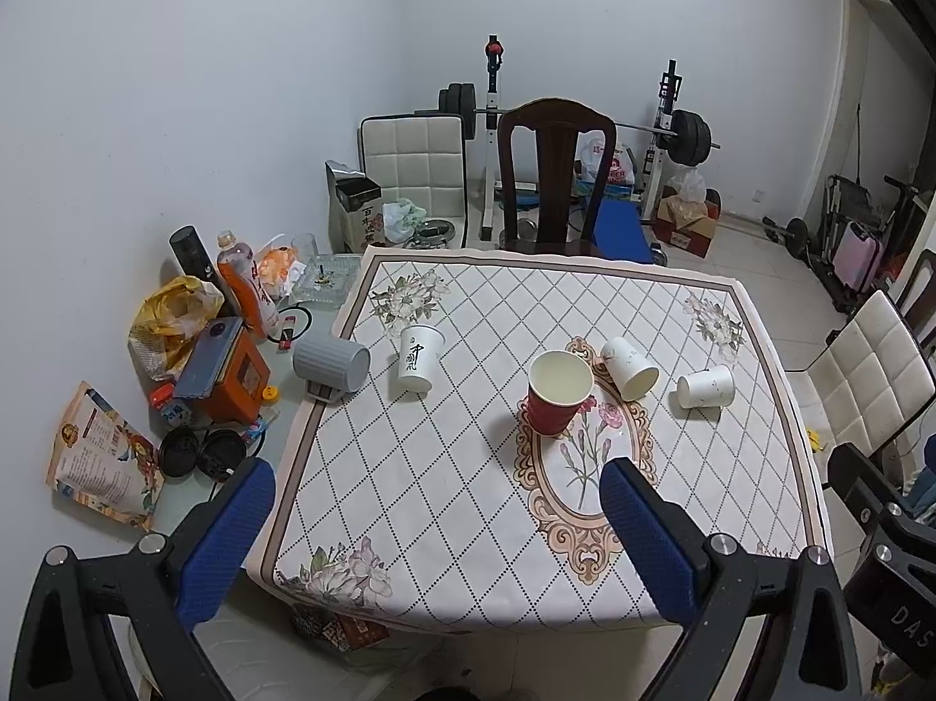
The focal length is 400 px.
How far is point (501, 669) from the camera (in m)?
0.810
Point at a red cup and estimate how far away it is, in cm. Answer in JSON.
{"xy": [558, 376], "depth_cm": 49.4}
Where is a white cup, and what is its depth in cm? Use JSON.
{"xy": [633, 373], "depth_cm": 53.2}
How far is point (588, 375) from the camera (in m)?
0.486
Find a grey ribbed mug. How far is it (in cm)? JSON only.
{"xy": [322, 358], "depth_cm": 58.0}
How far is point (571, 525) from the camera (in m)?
0.457
